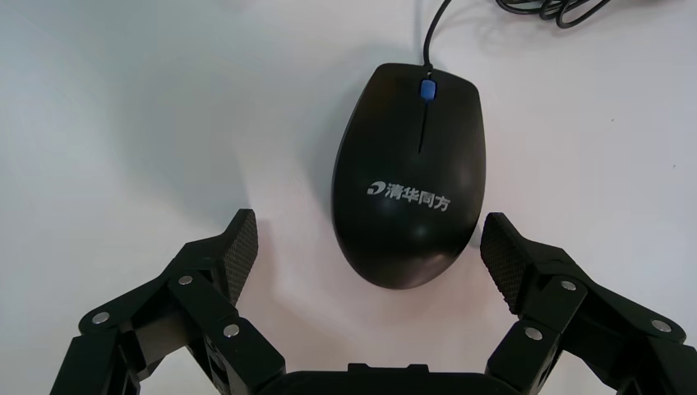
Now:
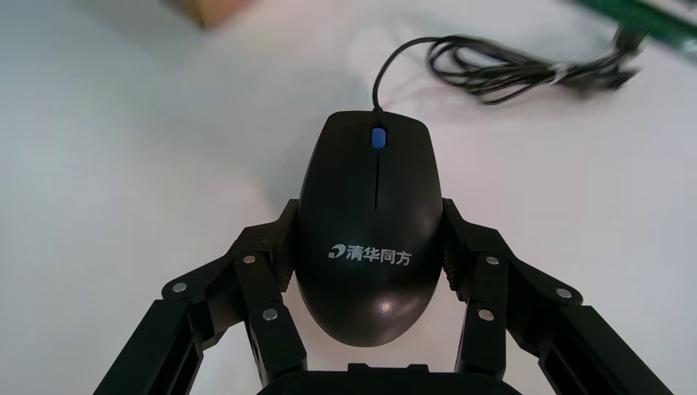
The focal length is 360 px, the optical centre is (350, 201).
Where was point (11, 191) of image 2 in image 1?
[23, 86]
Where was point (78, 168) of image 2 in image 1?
[92, 65]
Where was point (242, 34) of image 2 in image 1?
out of view
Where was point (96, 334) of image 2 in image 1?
[117, 228]
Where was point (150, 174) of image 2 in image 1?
[167, 73]
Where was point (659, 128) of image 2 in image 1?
out of view
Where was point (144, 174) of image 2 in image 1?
[161, 73]
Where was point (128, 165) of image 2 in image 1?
[144, 64]
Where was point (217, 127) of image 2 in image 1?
[237, 27]
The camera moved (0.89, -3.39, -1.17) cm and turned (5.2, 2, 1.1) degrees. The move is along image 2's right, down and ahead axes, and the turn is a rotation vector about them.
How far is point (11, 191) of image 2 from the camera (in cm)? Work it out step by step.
In image 1: (23, 86)
Lens distortion: small
Without the rotation = (23, 86) rotated by (-5.2, -2, -1.1) degrees = (6, 124)
Parallax in y = 124 − 191 = -67 px
Pixels from centre = 124 − 201 = -77 px
Depth = (focal length × move down − pixels from centre × move ahead) ÷ parallax = (360 × (-3.39) − (-77) × (-1.17)) ÷ (-67) = (-1220.4 − 90.09) ÷ (-67) = -1310.49 ÷ (-67) = 19.6 cm
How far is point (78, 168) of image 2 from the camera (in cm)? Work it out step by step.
In image 1: (92, 65)
Lens distortion: small
Without the rotation = (92, 65) rotated by (-5.2, -2, -1.1) degrees = (78, 103)
Parallax in y = 103 − 168 = -65 px
Pixels from centre = 103 − 201 = -98 px
Depth = (focal length × move down − pixels from centre × move ahead) ÷ parallax = (360 × (-3.39) − (-98) × (-1.17)) ÷ (-65) = (-1220.4 − 114.66) ÷ (-65) = -1335.06 ÷ (-65) = 20.5 cm
